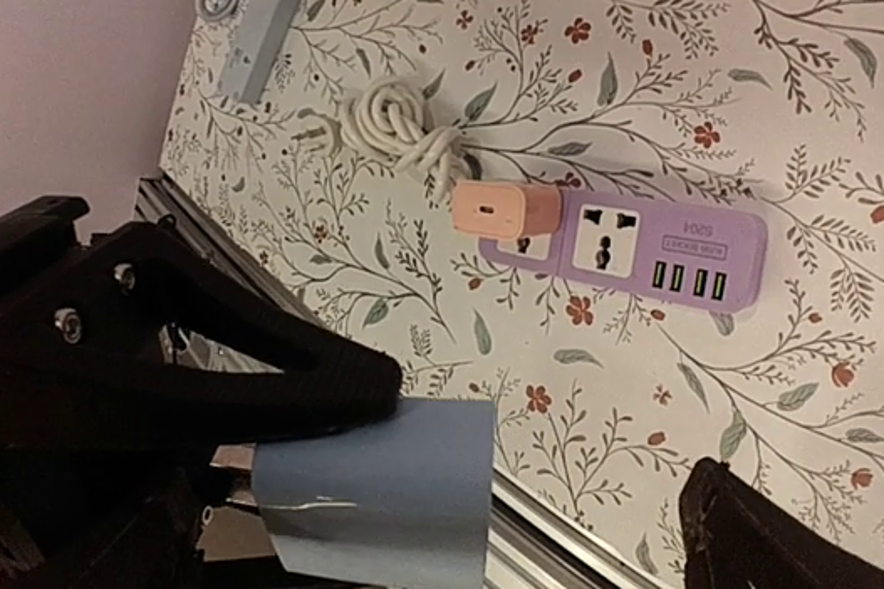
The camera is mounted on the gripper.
Q: Looking at this photo, which side of the blue plug at (381, 490) holds the purple strip at (648, 250), right or left?
A: right
Q: After mirroring the image left-to-right, would the blue plug at (381, 490) sit to the left or right of the purple strip at (648, 250)?
A: right
Q: A graduated filter darkens the photo progressively toward its top edge. Which of the blue plug at (381, 490) or the purple strip at (648, 250) gets darkened more?
A: the purple strip
Q: Which would a lidar pulse from the camera bounce back from later: the purple strip at (648, 250) or the blue plug at (381, 490)?
A: the purple strip
